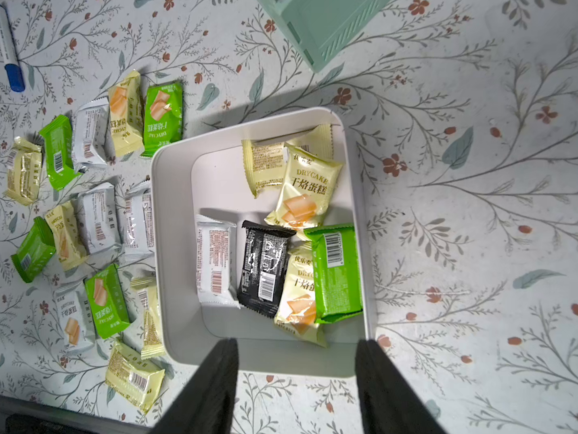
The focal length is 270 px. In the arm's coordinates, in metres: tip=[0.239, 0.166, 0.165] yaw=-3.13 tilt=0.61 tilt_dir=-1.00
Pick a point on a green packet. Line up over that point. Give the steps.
Green packet: at (337, 271)
Going straight down, the gripper lands at: (357, 275)
Error right in the image ≈ -0.015 m
Error up in the image ≈ 0.002 m
Image right, in the arm's axes = (cos(yaw), sin(yaw)) = (cos(-3.13), sin(-3.13)) = (-1.000, -0.012)
Image up, in the arm's axes = (-sin(yaw), cos(yaw)) = (0.012, -1.000)
Move = error right × image right + error up × image up = -0.015 × (-1.000, -0.012) + 0.002 × (0.012, -1.000) = (0.015, -0.002) m
New position = tip + move = (0.239, 0.166) + (0.015, -0.002) = (0.254, 0.164) m
Length of the move = √(0.015² + (-0.002)²) = 0.015 m
Lined up before the move (within 0.02 m)? 0.015 < 0.02, so yes
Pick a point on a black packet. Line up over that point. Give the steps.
Black packet: at (265, 271)
Going straight down, the gripper lands at: (357, 275)
Error right in the image ≈ -0.086 m
Error up in the image ≈ -0.006 m
Image right, in the arm's axes = (cos(yaw), sin(yaw)) = (cos(-3.13), sin(-3.13)) = (-1.000, -0.012)
Image up, in the arm's axes = (-sin(yaw), cos(yaw)) = (0.012, -1.000)
Move = error right × image right + error up × image up = -0.086 × (-1.000, -0.012) + (-0.006) × (0.012, -1.000) = (0.086, 0.007) m
New position = tip + move = (0.239, 0.166) + (0.086, 0.007) = (0.325, 0.173) m
Length of the move = √(0.086² + 0.007²) = 0.086 m
Lined up before the move (within 0.02 m)? 0.086 ≥ 0.02, so no
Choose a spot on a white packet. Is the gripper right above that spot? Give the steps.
White packet: at (214, 264)
Going straight down, the gripper lands at: (357, 275)
Error right in the image ≈ -0.144 m
Error up in the image ≈ -0.004 m
Image right, in the arm's axes = (cos(yaw), sin(yaw)) = (cos(-3.13), sin(-3.13)) = (-1.000, -0.012)
Image up, in the arm's axes = (-sin(yaw), cos(yaw)) = (0.012, -1.000)
Move = error right × image right + error up × image up = -0.144 × (-1.000, -0.012) + (-0.004) × (0.012, -1.000) = (0.144, 0.006) m
New position = tip + move = (0.239, 0.166) + (0.144, 0.006) = (0.383, 0.172) m
Length of the move = √(0.144² + 0.006²) = 0.144 m
Lined up (within 0.02 m)? 0.144 ≥ 0.02, so no
